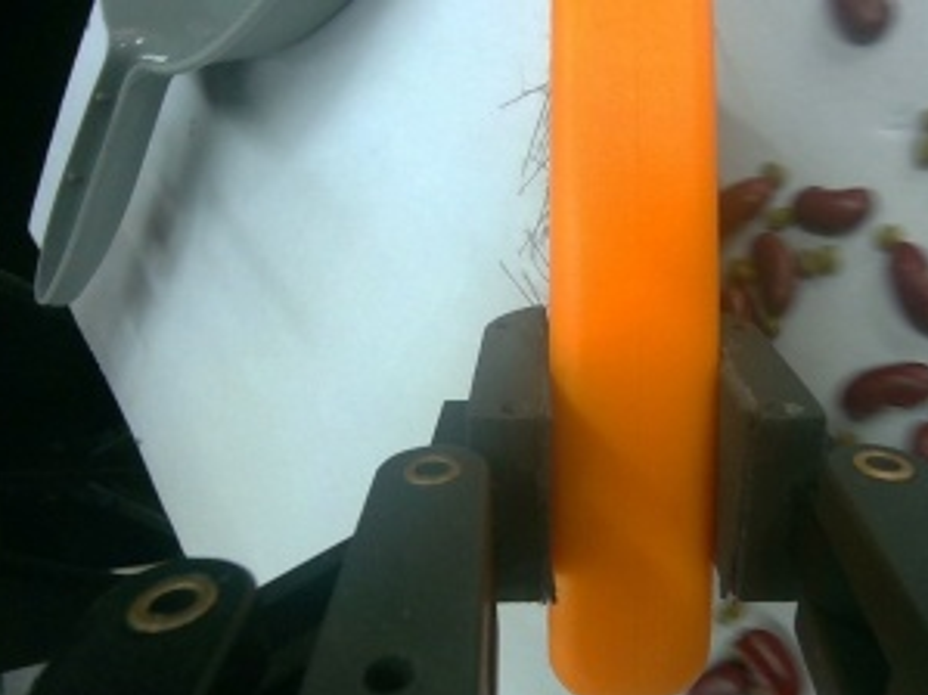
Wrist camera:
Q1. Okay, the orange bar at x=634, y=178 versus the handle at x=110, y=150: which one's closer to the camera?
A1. the orange bar

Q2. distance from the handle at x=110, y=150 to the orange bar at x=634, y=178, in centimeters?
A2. 24.6 cm

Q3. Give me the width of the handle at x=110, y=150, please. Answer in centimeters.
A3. 2.5 cm

